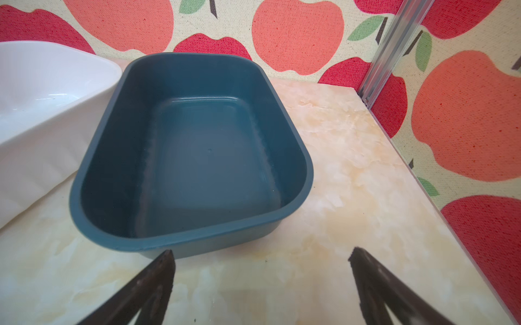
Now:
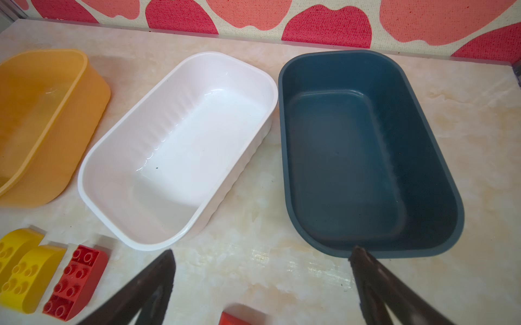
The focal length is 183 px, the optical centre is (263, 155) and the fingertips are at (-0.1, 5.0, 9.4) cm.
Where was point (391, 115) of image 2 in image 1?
[260, 109]
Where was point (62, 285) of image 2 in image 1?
out of view
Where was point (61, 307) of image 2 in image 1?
out of view
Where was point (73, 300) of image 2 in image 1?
out of view
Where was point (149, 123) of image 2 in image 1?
out of view
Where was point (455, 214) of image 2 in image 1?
[305, 171]
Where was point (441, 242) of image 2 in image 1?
[293, 198]
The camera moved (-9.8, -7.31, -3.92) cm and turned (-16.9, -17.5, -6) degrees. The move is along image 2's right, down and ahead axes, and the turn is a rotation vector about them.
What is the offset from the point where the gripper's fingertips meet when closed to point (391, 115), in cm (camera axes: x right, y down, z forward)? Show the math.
In image 1: (260, 109)
Lens distortion: small
Corrected for the turn = (260, 109) rotated by (16.9, 17.5, 6) degrees = (330, 44)
Shift in y = 44 − 115 = -71 px
Pixels from centre = 44 − 155 = -111 px
Depth = (focal length × move down − pixels from centre × move ahead) / shift = (183 × (-7.31) − (-111) × (-3.92)) / (-71) = (-1337.73 − 435.12) / (-71) = -1772.85 / (-71) = 25.0 cm
Right of the camera ≈ 17.5 cm
Down from the camera ≈ -5.1 cm
Offset = (right, down, depth) − fingertips = (17.5, -5.1, 25.0) − (-0.1, 5.0, 9.4) = (17.6, -10.1, 15.6) cm
Would the fingertips close on that exact spot? no
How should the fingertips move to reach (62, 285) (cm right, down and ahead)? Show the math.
In image 1: out of view, so can't triangulate
Depth by eye ≈ 20.3 cm
Right of the camera ≈ -22.4 cm
Down from the camera ≈ 13.6 cm
Offset = (right, down, depth) − fingertips = (-22.4, 13.6, 20.3) − (-0.1, 5.0, 9.4) = (-22.3, 8.6, 10.9) cm
Would the fingertips close on that exact spot? no
